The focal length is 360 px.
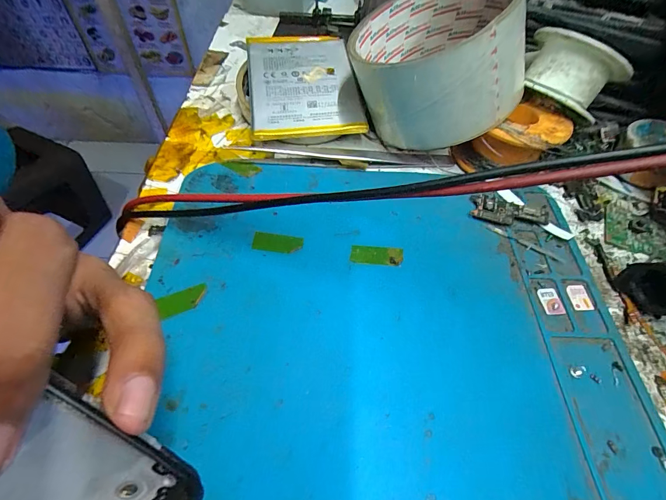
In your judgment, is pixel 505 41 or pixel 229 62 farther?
pixel 229 62

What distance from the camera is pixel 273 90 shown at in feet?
0.68

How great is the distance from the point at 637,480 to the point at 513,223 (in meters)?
0.11

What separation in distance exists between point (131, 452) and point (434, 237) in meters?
0.14

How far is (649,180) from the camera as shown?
19.6 cm

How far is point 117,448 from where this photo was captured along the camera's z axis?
0.08 m

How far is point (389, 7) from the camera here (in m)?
0.20

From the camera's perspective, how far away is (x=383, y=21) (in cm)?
19.9

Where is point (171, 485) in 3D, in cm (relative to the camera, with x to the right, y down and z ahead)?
(-3.7, 5.4, 8.1)

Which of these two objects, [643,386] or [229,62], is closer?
[643,386]

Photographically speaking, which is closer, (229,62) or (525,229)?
(525,229)

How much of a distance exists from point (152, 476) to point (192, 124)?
0.19m

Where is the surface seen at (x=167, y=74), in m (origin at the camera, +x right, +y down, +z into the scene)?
(-0.641, -0.679, 1.376)

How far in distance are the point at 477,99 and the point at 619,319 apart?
0.380ft

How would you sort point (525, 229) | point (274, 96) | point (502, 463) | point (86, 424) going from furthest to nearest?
1. point (274, 96)
2. point (525, 229)
3. point (502, 463)
4. point (86, 424)

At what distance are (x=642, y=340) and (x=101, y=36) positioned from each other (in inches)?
63.70

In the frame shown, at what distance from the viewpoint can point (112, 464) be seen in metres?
0.08

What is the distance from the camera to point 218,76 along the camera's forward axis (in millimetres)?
246

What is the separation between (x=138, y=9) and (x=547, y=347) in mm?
1565

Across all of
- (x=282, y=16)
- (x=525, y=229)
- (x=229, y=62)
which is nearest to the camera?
(x=525, y=229)

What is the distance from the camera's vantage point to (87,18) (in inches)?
47.07

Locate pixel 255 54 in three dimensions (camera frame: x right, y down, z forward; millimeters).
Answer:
(-48, -122, 221)

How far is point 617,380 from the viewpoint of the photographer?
0.453 ft
